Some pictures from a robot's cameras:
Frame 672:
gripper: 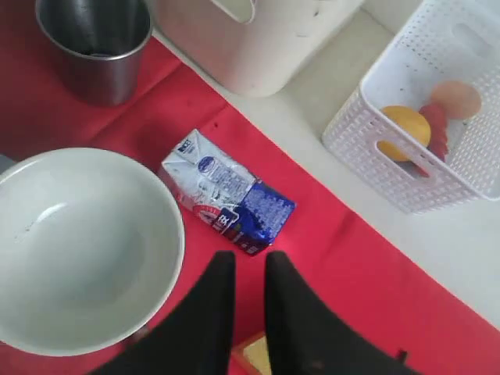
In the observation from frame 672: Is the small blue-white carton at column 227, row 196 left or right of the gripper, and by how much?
Something like 1.6 centimeters left.
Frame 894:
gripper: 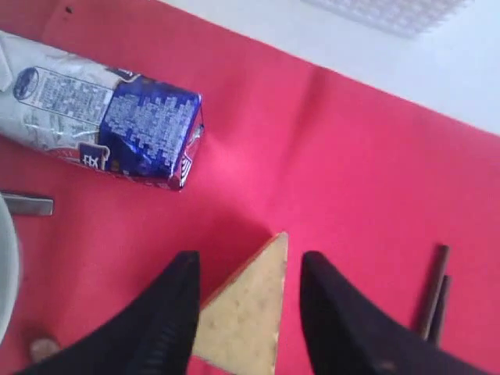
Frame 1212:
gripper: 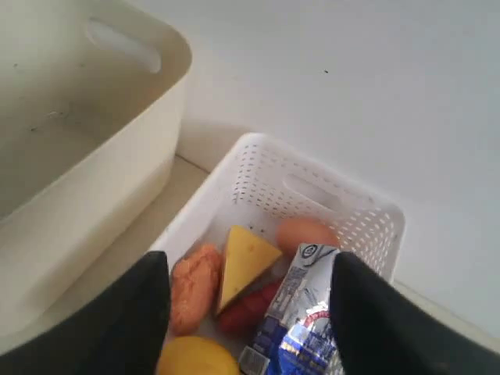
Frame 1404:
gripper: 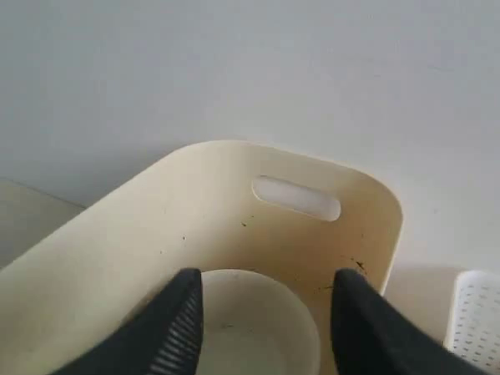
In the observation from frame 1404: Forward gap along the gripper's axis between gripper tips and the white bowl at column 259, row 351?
Something like 15.5 centimeters.
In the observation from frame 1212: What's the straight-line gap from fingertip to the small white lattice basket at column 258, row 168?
The gap is 22.5 centimeters.
